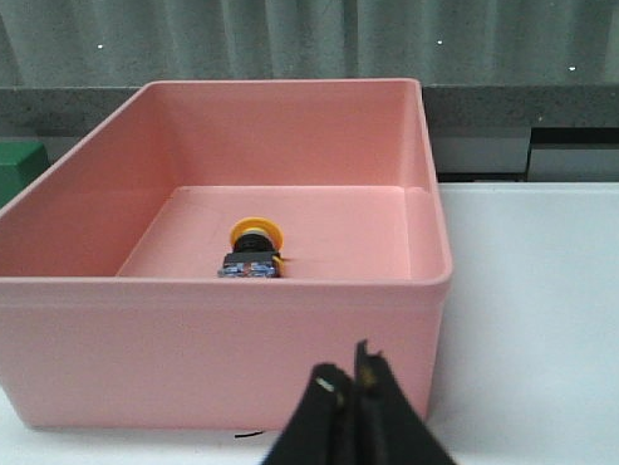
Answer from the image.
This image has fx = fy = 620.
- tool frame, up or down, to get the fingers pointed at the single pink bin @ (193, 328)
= down
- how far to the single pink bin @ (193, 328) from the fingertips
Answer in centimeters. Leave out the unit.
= 18.7
